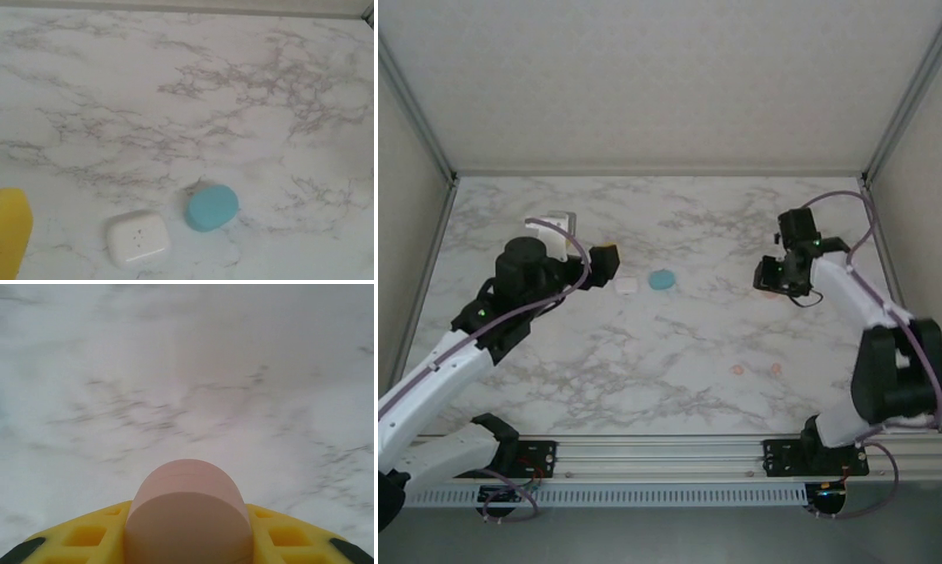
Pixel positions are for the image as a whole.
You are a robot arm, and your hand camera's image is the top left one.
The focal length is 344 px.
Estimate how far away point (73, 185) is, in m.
0.356
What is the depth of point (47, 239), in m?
0.318
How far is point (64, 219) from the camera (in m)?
0.333
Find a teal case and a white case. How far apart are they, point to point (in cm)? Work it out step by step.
Teal case: pixel (212, 207), depth ≈ 36.3 cm
White case: pixel (137, 238), depth ≈ 32.3 cm
Gap in the image plane ≈ 7.4 cm
Depth gap = 36.3 - 32.3 = 4.0 cm
Total distance = √(gap in the image plane² + depth gap²) = √(7.4² + 4.0²) = 8.4 cm
